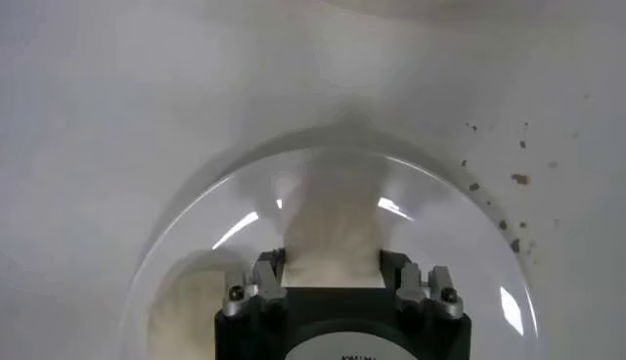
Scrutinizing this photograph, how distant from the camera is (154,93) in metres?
0.263

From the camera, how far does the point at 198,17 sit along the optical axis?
0.875 feet

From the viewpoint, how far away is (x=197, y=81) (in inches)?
10.43

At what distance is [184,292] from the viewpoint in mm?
221

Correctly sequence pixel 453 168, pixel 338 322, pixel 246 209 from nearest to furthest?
pixel 338 322 → pixel 246 209 → pixel 453 168

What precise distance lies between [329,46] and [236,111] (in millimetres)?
95

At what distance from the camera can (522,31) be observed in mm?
276

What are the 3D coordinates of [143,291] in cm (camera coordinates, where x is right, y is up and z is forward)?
(-12.7, -8.0, 23.3)

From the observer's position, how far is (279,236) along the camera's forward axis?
256mm

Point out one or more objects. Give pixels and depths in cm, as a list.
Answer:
- plate [460,245]: 25.1 cm

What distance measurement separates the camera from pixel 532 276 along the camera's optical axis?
0.271m

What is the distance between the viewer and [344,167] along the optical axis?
0.805 ft

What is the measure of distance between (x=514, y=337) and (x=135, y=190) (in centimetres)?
32.5

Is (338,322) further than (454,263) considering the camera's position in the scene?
No

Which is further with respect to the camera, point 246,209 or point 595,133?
point 595,133

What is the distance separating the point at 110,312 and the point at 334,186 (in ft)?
0.681

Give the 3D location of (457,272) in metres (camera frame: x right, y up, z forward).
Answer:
(0.113, -0.073, 0.256)

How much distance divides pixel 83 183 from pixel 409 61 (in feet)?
0.947
